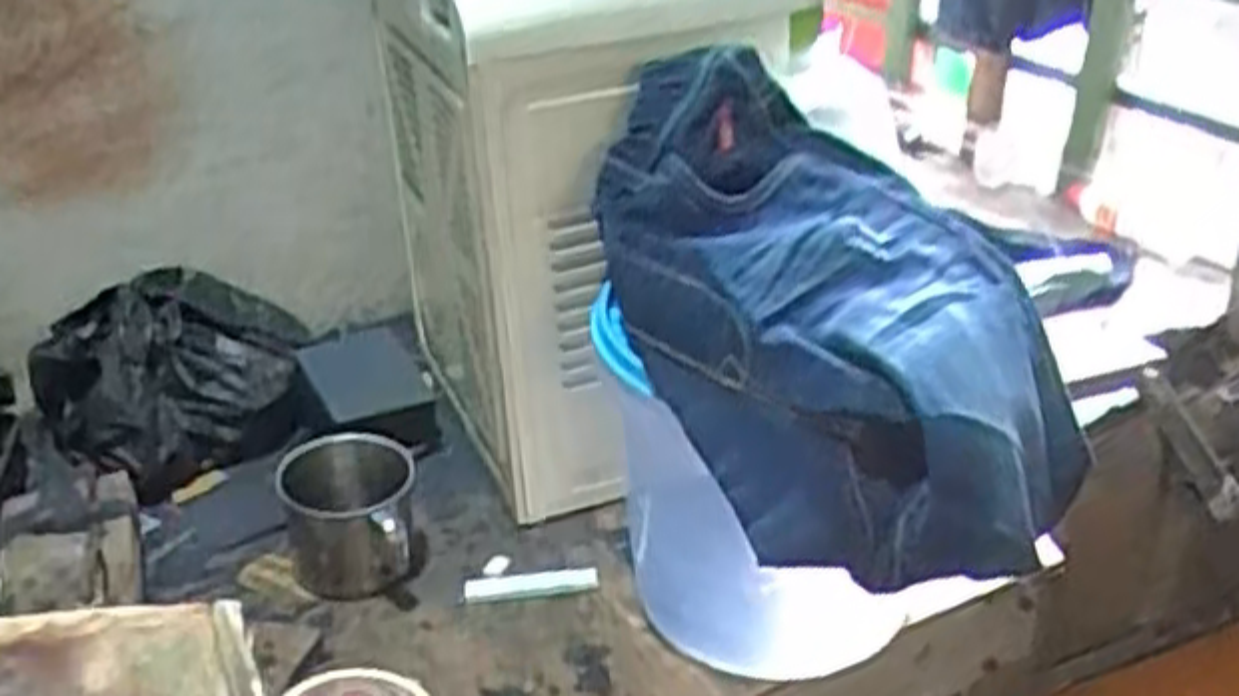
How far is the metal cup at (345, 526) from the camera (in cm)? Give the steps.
Edge pixels: (346, 431), (346, 600)
True span ≈ 10.5 cm
Span in pixels = 600 - 431 = 169 px
Focal length ≈ 1320 px
Depth = focal length × true span / span in pixels = 1320 × 10.5 / 169 = 82.0 cm
